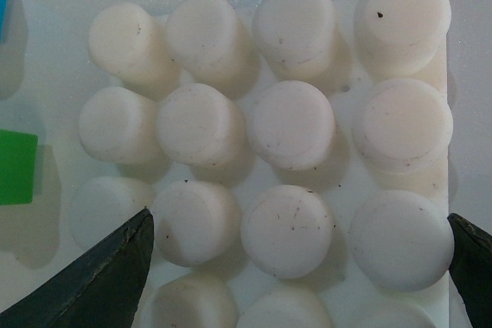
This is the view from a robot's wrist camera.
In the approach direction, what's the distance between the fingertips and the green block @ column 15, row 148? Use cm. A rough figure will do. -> 5 centimeters
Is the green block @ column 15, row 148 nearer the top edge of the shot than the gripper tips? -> yes
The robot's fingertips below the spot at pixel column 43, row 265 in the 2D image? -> no
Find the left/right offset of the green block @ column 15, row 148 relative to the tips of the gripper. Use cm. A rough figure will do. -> 12 centimeters to the left
